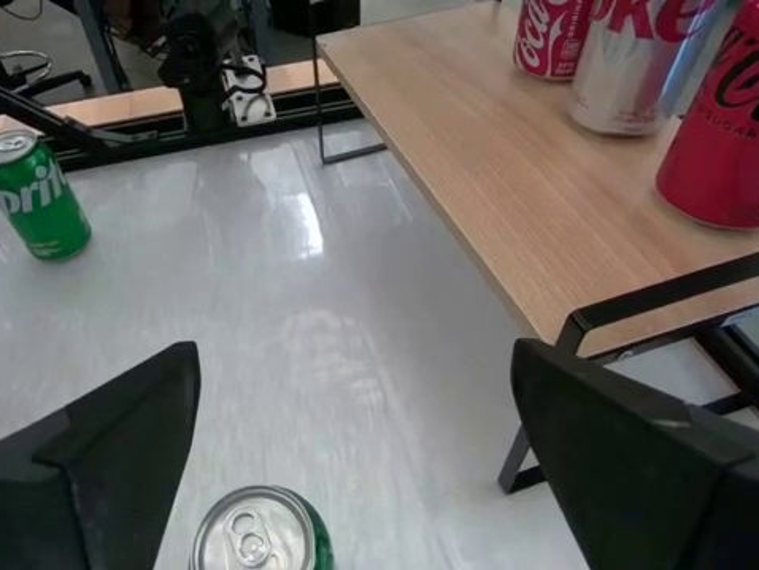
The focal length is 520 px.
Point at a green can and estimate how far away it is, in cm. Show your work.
Pixel: (23, 180)
Opposite edges: (5, 212), (65, 177)
Apparent size = sqrt((65 - 5)**2 + (212 - 177)**2) = 69 px
Physical size ~ 6.4 cm
Depth = focal length * physical size / apparent size = 520 * 6.4 / 69 = 48.2 cm
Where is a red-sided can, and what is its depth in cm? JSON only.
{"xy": [553, 29], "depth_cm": 38.3}
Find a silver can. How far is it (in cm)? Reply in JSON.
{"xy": [648, 34], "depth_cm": 30.0}
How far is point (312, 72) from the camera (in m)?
0.78
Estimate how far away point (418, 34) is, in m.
0.50
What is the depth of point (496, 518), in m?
0.34
